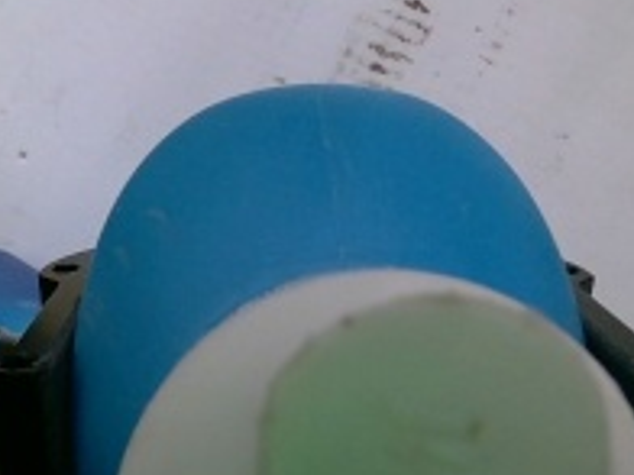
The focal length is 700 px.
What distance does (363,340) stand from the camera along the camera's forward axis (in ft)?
0.201

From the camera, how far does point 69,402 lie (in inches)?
3.26

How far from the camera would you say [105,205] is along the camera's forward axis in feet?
1.453

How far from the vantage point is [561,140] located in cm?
44.3

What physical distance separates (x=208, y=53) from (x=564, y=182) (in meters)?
0.233

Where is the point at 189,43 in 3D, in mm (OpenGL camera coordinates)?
(-83, 124, -451)

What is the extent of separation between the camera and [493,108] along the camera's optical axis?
44.5 centimetres

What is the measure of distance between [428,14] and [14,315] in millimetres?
305

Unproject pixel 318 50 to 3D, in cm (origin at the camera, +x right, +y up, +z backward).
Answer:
(-0.1, 11.7, -44.9)

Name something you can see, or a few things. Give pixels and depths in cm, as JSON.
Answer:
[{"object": "white cap", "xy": [386, 463], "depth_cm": 6.0}]

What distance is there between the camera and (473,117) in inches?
17.50

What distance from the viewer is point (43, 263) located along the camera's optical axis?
1.445ft

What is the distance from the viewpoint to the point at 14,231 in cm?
44.3
